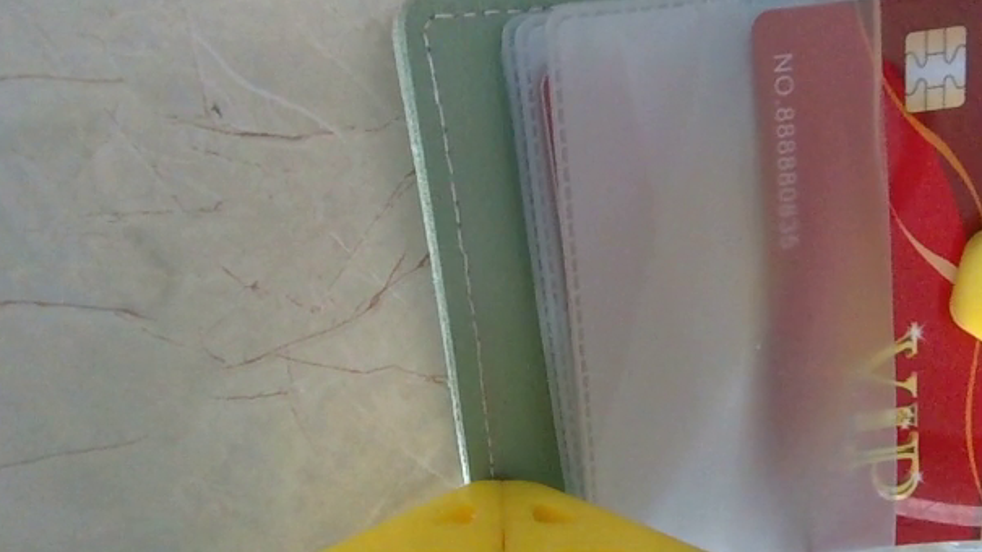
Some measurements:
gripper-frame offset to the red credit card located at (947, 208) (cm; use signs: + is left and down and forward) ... (-6.6, -4.0, 2.1)
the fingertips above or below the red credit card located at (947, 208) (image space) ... below
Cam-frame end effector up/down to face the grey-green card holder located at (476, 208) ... up
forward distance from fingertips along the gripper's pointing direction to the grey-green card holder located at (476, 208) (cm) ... 1.2
